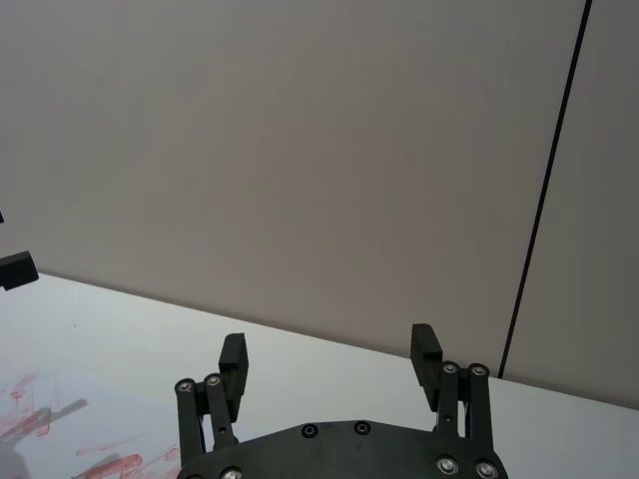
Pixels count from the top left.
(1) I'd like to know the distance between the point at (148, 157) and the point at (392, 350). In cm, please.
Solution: About 37cm.
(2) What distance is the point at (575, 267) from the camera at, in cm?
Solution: About 36cm.
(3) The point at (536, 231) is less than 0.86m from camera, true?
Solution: Yes.
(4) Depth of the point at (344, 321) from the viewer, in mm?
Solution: About 471mm.
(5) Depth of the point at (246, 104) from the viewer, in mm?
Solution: About 401mm.
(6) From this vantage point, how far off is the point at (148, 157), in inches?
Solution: About 18in.
